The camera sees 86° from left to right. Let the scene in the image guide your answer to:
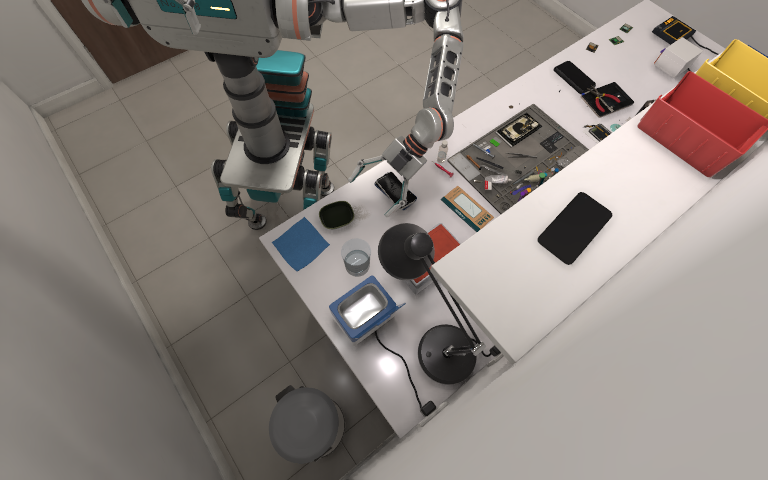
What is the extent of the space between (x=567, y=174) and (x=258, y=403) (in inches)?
64.37

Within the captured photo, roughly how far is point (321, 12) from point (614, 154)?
2.667 feet

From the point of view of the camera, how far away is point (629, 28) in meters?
1.820

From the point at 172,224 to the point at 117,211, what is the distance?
32.5 centimetres

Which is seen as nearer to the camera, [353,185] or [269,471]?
[353,185]

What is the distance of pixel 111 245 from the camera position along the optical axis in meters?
2.151

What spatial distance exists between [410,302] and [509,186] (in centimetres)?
55.7

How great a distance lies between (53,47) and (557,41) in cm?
314.3

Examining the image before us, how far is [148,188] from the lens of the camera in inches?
90.80

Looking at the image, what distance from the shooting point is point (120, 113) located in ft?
8.322

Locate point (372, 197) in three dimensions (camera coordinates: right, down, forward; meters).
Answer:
(-0.040, -0.147, 1.419)

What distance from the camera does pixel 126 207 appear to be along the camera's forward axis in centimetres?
225.1

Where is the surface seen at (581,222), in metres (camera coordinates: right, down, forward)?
(0.349, -0.031, 0.724)

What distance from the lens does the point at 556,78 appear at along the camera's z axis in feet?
5.519

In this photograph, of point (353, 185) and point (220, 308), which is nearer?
point (353, 185)

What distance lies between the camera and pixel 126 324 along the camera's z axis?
1.707 metres

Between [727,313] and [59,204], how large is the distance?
2.360m

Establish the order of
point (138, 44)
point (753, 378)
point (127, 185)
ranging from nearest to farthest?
point (753, 378) → point (127, 185) → point (138, 44)

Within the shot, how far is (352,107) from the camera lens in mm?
2592

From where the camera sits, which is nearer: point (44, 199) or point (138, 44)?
point (44, 199)

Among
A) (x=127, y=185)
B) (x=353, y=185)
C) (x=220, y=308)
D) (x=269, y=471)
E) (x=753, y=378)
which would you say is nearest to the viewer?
(x=753, y=378)

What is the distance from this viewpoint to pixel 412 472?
0.426 meters

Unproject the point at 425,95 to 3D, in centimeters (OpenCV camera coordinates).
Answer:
(10.5, -36.7, 104.1)
